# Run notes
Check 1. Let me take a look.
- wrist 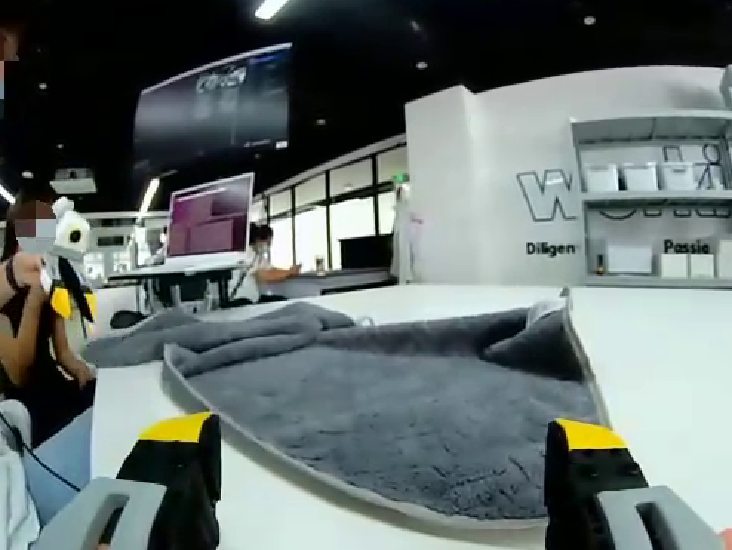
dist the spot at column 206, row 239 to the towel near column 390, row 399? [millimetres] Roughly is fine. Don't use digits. Eight hundred ten millimetres
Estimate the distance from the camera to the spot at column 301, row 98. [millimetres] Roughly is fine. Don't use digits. Three thousand one hundred one millimetres
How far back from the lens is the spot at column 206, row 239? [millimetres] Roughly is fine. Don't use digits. Eight hundred forty millimetres
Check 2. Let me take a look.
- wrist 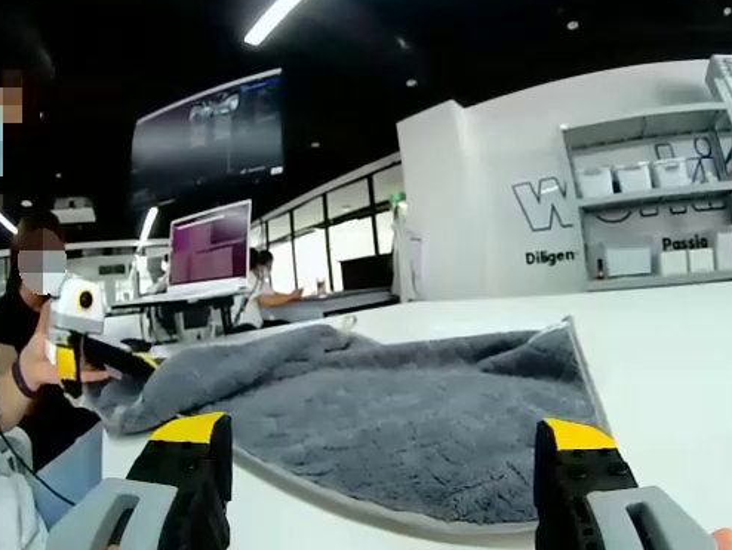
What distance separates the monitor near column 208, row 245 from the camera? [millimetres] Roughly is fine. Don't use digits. Eight hundred sixty-three millimetres
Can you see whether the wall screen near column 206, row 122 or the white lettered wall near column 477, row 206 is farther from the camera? The white lettered wall
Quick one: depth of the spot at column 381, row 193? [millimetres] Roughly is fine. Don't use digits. Four thousand three hundred twenty-six millimetres
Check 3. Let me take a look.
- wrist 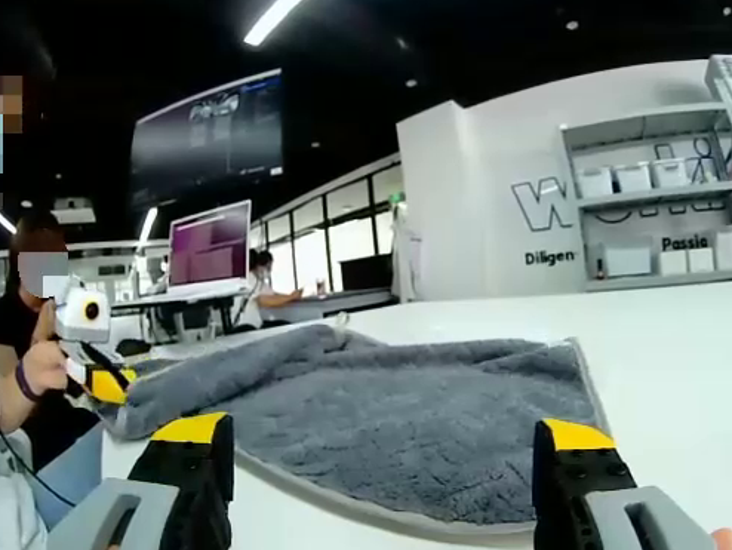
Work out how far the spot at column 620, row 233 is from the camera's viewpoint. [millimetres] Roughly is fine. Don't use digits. One thousand nine hundred forty-one millimetres
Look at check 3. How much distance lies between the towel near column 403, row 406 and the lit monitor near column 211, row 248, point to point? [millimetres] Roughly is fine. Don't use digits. Eight hundred twelve millimetres
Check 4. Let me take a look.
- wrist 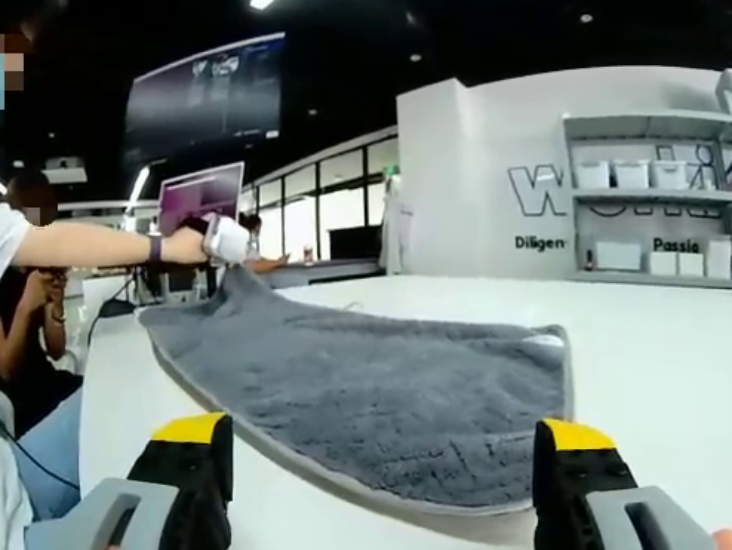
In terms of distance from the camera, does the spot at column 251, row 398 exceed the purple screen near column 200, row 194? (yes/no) No
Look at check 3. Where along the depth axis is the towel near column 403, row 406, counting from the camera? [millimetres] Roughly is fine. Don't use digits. Two hundred forty-four millimetres
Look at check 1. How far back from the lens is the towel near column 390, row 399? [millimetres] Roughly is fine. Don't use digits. Two hundred twenty-eight millimetres
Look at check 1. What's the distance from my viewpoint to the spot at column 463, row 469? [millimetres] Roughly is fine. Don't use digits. One hundred thirty-one millimetres
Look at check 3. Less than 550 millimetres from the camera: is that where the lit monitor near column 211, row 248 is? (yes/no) No
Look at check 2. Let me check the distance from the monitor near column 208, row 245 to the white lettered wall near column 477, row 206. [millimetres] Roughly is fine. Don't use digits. Two thousand four hundred sixty-two millimetres
